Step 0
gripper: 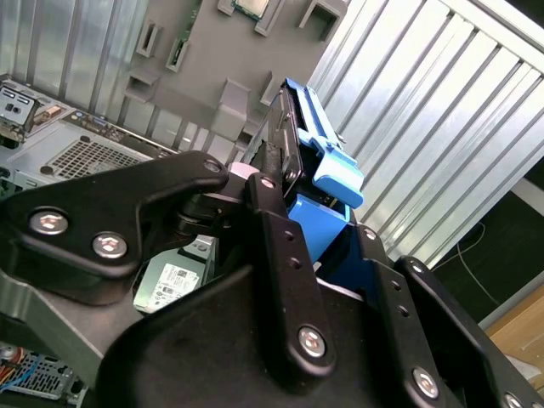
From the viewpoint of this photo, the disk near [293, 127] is 17 centimeters away.
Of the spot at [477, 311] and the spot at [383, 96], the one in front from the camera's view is the spot at [383, 96].
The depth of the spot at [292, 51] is 41 centimeters.
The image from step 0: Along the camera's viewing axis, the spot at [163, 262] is 39 centimeters out.
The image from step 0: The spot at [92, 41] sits 41 centimeters from the camera.
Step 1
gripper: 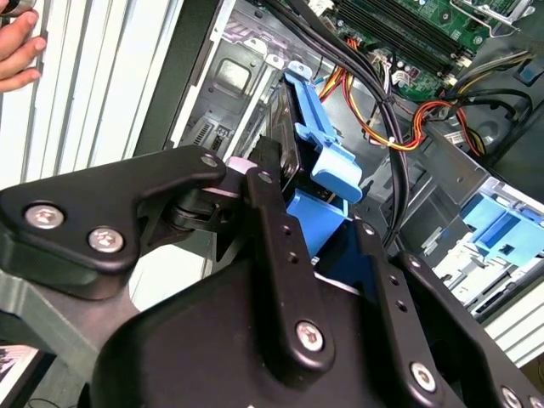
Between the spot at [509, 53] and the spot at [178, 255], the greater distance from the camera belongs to the spot at [178, 255].
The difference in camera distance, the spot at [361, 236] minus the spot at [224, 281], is 4 centimeters.
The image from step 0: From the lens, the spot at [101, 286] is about 6 centimeters away.
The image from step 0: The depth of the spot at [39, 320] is 6 centimeters.
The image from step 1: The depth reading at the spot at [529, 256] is 28 centimeters.
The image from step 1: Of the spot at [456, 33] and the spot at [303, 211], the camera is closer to the spot at [303, 211].
